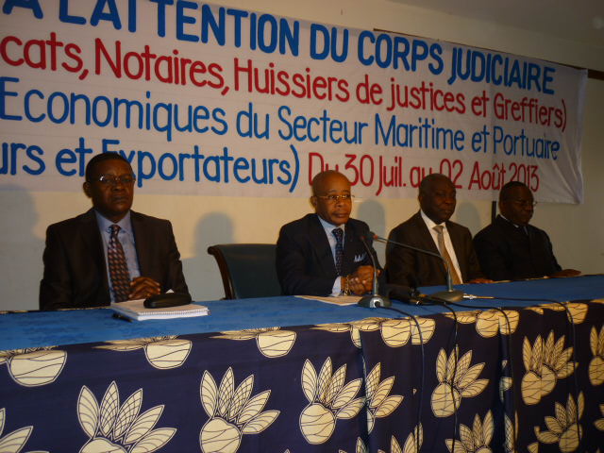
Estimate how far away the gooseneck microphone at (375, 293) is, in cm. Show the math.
Opposite edges: (364, 237), (361, 306)
Actual span across the line of sight ≈ 27.0 cm
Apparent span = sqrt((364 - 361)^2 + (306 - 237)^2) = 69 px
Focal length ≈ 580 px
Depth = focal length * actual span / apparent span = 580 * 27.0 / 69 = 227.0 cm
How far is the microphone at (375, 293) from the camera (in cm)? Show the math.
Opposite edges: (364, 238), (360, 306)
Actual span across the line of sight ≈ 26.4 cm
Apparent span = sqrt((364 - 360)^2 + (306 - 238)^2) = 68 px
Depth = focal length * actual span / apparent span = 580 * 26.4 / 68 = 225.2 cm
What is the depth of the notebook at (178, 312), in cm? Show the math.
Opposite edges: (112, 310), (209, 310)
Actual span across the line of sight ≈ 33.0 cm
Apparent span = 209 - 112 = 97 px
Depth = focal length * actual span / apparent span = 580 * 33.0 / 97 = 197.3 cm
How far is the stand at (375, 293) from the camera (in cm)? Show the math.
Opposite edges: (364, 238), (360, 306)
Actual span across the line of sight ≈ 26.4 cm
Apparent span = sqrt((364 - 360)^2 + (306 - 238)^2) = 68 px
Depth = focal length * actual span / apparent span = 580 * 26.4 / 68 = 225.2 cm
